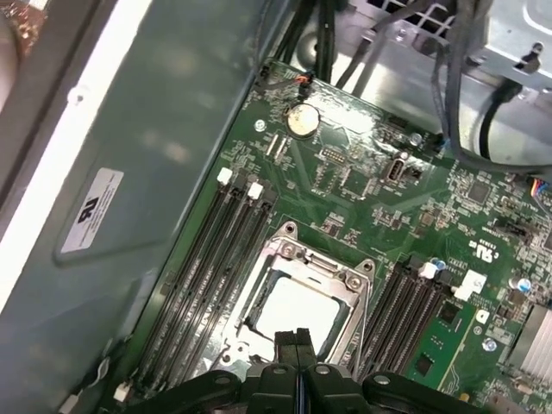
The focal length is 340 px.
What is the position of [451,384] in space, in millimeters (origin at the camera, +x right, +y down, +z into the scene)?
(115, 112, 219)

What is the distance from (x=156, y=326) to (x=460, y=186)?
217mm

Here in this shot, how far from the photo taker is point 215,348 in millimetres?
221

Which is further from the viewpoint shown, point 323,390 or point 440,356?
point 440,356

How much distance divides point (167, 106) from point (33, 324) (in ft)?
0.288

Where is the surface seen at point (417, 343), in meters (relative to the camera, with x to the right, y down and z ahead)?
(0.090, 0.084, 0.213)

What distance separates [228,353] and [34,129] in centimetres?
18.4

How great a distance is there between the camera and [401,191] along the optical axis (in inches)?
8.69

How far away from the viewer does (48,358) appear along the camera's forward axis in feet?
0.443

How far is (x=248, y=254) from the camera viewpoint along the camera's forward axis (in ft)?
0.723

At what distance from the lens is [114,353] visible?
0.217 metres

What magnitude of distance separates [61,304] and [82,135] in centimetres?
7.8

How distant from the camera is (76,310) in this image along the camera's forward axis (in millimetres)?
137

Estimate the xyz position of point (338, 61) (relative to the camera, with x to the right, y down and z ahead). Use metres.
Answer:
(0.045, -0.104, 0.239)

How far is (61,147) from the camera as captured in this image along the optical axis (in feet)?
0.241

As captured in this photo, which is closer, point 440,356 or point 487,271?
point 440,356

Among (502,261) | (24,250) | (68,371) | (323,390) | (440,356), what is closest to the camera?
(24,250)

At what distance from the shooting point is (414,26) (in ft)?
0.747

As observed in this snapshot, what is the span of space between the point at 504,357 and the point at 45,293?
0.842 ft

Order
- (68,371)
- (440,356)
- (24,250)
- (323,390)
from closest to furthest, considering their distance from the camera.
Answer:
(24,250)
(323,390)
(68,371)
(440,356)

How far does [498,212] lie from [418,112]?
8.4cm

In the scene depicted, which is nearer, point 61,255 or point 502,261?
point 61,255

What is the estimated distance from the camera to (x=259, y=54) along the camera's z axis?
0.210 m
